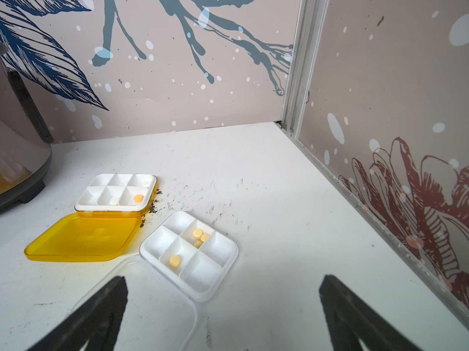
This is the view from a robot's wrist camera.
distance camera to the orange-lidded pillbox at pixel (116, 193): 271 mm.
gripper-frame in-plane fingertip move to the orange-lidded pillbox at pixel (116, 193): Left by 149 mm and down by 56 mm.
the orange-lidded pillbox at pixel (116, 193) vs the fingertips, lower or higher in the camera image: Higher.
